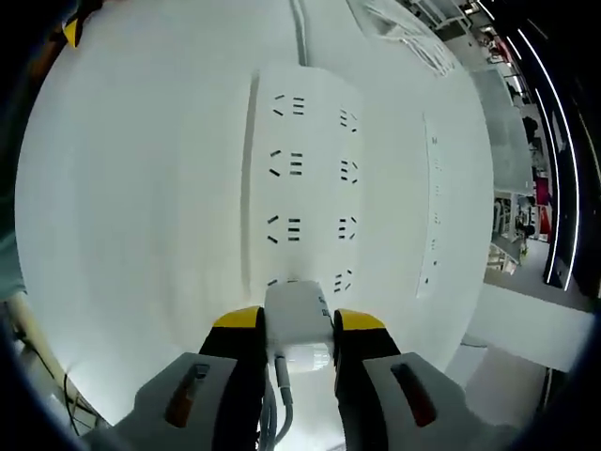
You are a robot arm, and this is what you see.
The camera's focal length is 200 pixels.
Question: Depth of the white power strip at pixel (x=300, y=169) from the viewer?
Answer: around 13.2 centimeters

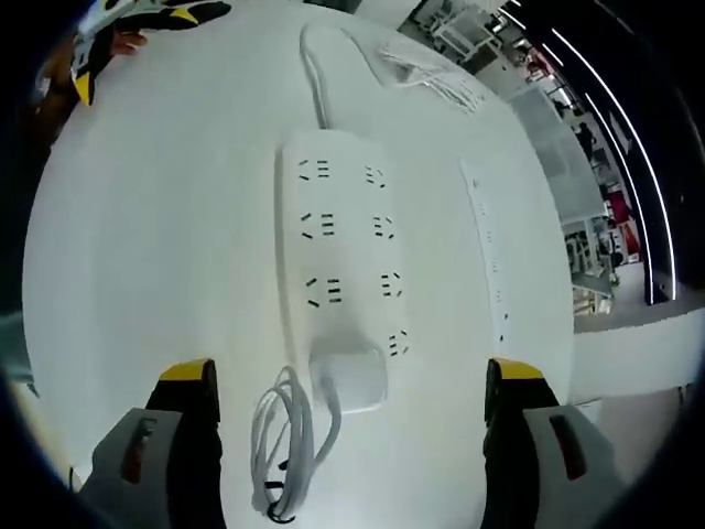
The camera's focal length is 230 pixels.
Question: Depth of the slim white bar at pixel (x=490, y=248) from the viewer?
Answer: around 28.6 centimeters

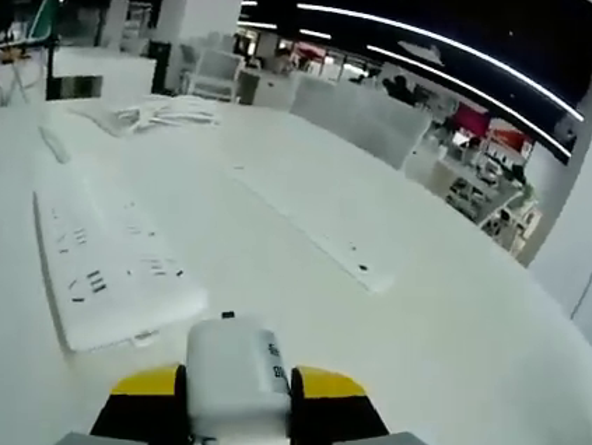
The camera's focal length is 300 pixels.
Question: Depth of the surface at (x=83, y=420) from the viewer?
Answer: around 9.2 centimeters

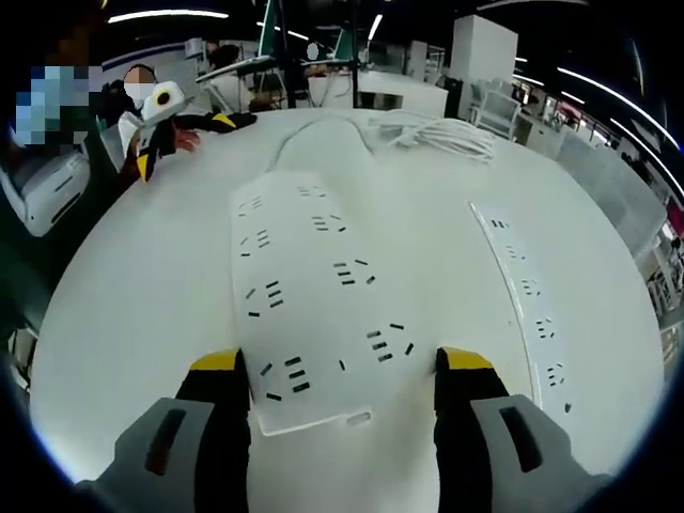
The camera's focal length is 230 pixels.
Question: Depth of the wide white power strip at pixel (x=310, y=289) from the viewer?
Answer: around 12.6 centimeters

